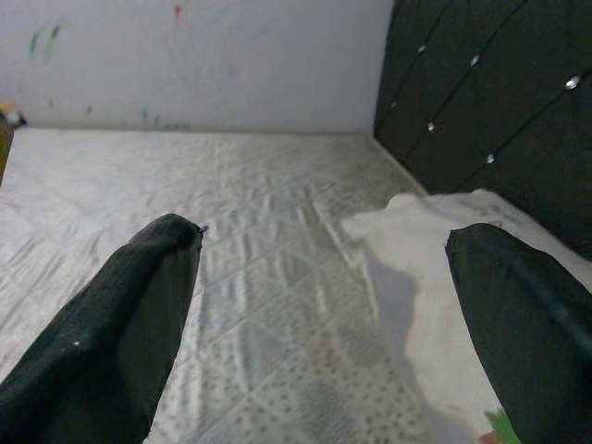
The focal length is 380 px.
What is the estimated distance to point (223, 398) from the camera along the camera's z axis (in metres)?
0.475

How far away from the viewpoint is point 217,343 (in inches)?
21.57

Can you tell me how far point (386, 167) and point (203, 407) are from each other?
0.897m

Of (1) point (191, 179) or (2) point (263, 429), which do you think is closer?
(2) point (263, 429)

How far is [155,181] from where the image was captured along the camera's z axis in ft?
3.228

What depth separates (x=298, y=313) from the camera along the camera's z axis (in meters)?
0.616

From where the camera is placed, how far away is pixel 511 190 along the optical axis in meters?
0.723

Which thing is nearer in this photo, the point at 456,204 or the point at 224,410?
the point at 224,410

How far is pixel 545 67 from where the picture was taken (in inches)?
25.24

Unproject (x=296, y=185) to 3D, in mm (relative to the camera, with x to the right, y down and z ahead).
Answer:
(-7, -91, 1027)

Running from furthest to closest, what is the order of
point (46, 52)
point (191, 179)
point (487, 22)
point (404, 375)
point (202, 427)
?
point (46, 52)
point (191, 179)
point (487, 22)
point (404, 375)
point (202, 427)

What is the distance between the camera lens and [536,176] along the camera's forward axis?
0.665 meters

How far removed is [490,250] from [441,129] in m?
0.959

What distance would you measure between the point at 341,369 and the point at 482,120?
60.3 centimetres

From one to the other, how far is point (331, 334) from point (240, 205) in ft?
1.423

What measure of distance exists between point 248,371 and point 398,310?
22.2 centimetres

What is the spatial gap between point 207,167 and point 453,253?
1.040 m

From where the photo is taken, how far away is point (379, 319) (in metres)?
0.594

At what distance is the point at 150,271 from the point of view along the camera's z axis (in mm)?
70

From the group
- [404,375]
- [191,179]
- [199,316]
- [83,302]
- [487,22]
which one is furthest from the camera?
[191,179]

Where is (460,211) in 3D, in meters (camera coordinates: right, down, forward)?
(0.265, -0.012, 0.616)

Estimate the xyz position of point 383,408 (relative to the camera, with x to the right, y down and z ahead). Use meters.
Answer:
(0.110, 0.247, 0.487)

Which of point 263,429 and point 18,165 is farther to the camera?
point 18,165
